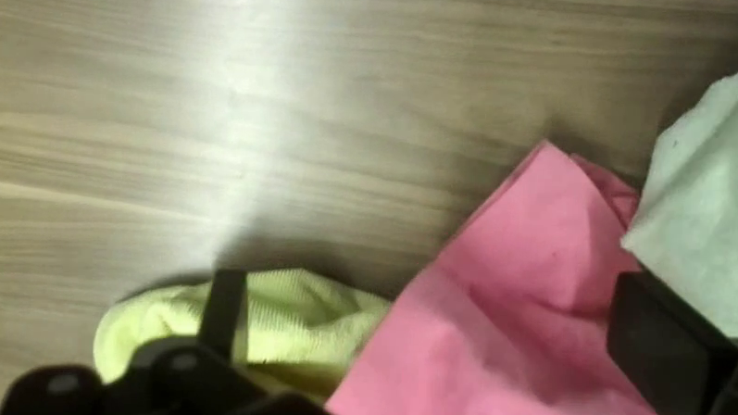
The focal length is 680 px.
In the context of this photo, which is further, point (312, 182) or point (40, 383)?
point (312, 182)

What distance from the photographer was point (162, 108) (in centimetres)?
35.7

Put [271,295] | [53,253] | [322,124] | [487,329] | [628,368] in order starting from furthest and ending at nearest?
[53,253], [322,124], [271,295], [487,329], [628,368]

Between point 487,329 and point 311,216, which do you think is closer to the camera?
point 487,329

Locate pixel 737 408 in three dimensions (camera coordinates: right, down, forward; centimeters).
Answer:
(5.2, 2.8, 10.2)

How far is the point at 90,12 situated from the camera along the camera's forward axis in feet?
1.15

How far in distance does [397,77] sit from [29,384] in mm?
269

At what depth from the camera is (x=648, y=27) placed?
332 mm

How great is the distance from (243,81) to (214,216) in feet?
0.25

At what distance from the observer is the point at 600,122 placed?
34.2 cm

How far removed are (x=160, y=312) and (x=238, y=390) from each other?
0.760 ft

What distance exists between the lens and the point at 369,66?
0.34 metres

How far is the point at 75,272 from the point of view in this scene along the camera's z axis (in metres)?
0.38

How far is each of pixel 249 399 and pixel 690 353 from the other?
0.09m

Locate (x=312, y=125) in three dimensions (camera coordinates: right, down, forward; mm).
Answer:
(-30, -43, 353)

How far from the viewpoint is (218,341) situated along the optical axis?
0.406 feet

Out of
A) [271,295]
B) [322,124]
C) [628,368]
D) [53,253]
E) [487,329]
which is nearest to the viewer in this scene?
[628,368]

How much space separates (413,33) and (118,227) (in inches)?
7.58

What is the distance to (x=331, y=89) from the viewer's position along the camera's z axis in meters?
0.35

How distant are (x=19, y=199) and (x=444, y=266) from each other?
0.799ft

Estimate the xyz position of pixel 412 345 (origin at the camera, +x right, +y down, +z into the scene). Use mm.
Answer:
(16, 53, 266)

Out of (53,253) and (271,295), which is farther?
(53,253)

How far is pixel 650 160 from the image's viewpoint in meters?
0.34
